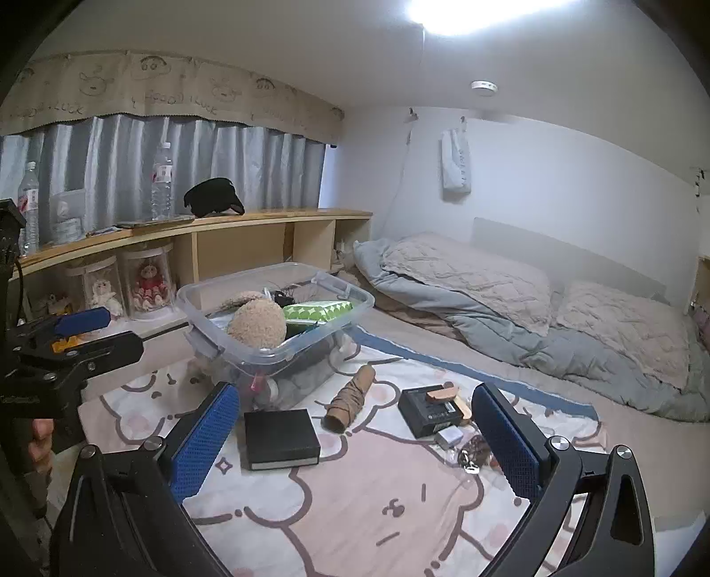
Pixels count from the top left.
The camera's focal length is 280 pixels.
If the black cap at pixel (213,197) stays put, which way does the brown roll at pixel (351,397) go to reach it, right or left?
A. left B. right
A
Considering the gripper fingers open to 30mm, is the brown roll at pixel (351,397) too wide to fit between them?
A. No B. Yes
B
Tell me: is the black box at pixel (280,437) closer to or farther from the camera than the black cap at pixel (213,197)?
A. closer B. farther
A
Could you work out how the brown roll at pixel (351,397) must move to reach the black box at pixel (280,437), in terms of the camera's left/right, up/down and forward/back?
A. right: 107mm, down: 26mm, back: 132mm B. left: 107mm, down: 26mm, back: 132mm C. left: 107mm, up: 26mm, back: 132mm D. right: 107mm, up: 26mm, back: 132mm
B
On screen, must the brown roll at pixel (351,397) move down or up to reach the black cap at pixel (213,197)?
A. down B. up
B
